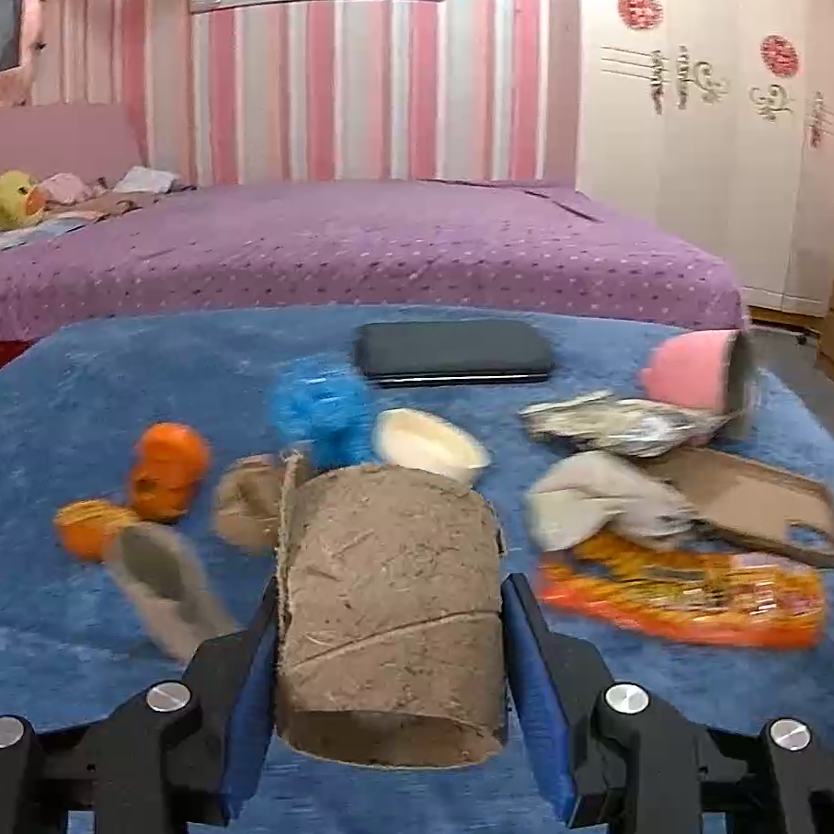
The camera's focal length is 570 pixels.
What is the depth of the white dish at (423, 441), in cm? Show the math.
True span ≈ 6.7 cm
Edge pixels: (375, 428), (490, 460)
Span in pixels = √((490 - 375)² + (460 - 428)²) = 119 px
Distance from the camera = focal length × true span / span in pixels = 570 × 6.7 / 119 = 32.1 cm
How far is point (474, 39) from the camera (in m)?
2.305
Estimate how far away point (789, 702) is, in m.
0.178
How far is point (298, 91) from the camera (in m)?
2.472
